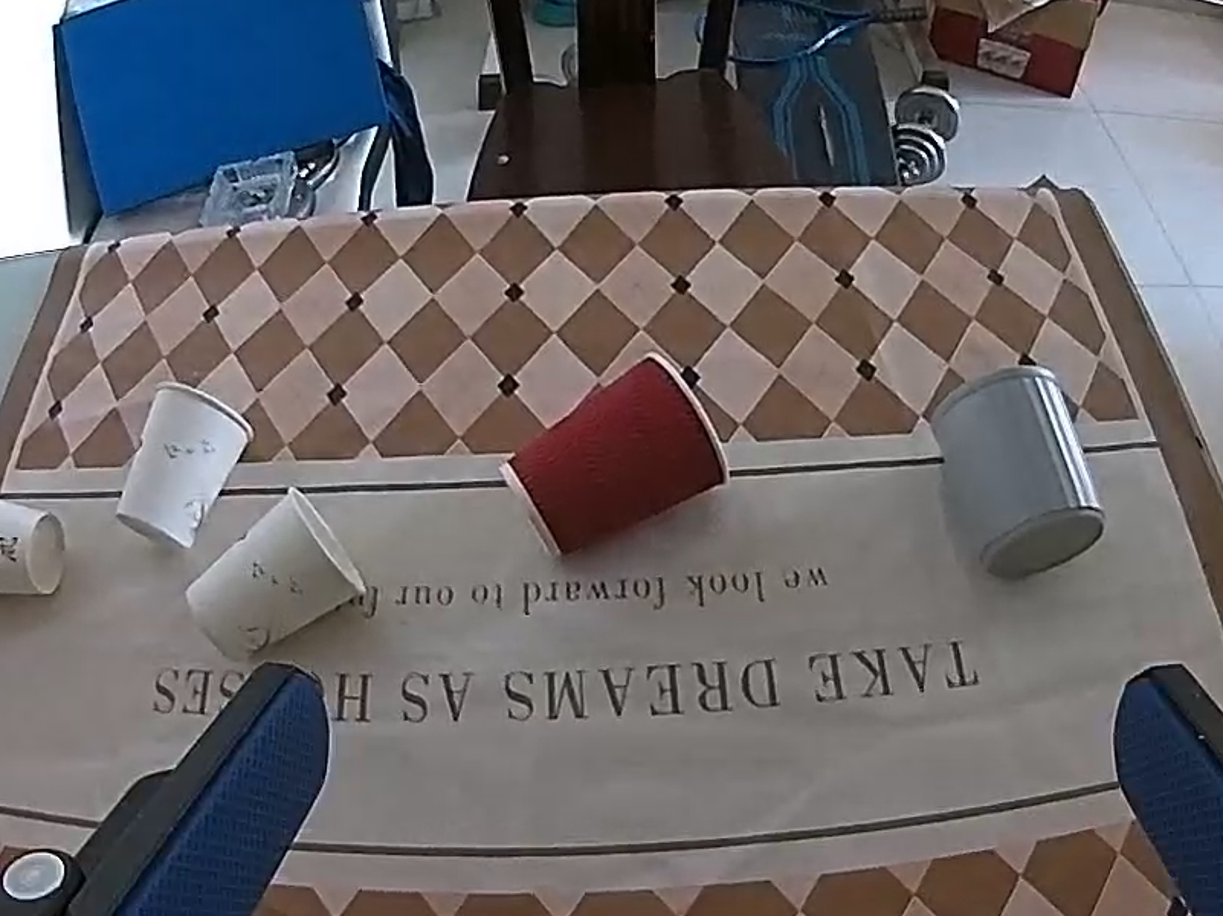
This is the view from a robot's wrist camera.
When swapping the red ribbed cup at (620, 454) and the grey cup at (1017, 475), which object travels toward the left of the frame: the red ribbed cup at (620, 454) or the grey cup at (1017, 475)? The grey cup
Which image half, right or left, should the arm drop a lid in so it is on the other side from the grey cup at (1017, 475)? Left
